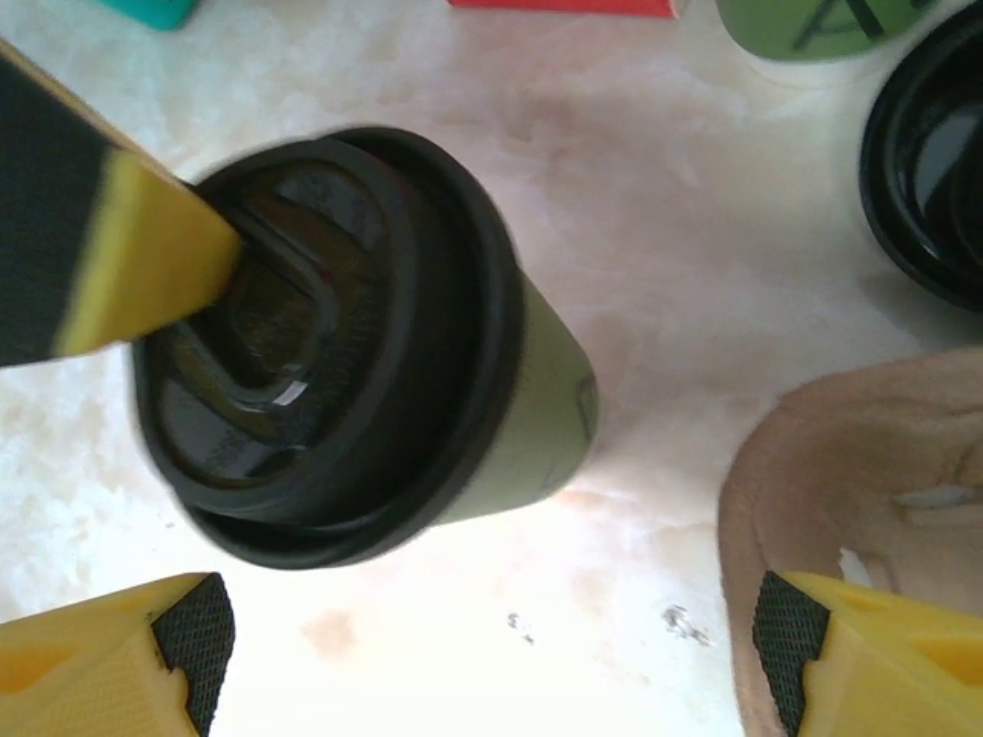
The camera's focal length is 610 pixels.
If the robot exchanged the positions of the cup and the black lid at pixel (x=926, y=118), would the cup appear on the right or left of the black lid?
right
Sweeping your eyes across this photo in one direction, from which side, right or left, should you start so that the cup is seen before the black lid?
left
Ranked by vertical place in the image, with rank 1 nearest the top edge, which of the black lid or the cup has the lower-numbered rank?
the black lid
Adding atmospheric haze in post, where far objects fade toward gray, which of the cup or the black lid would fade more toward gray?
the black lid
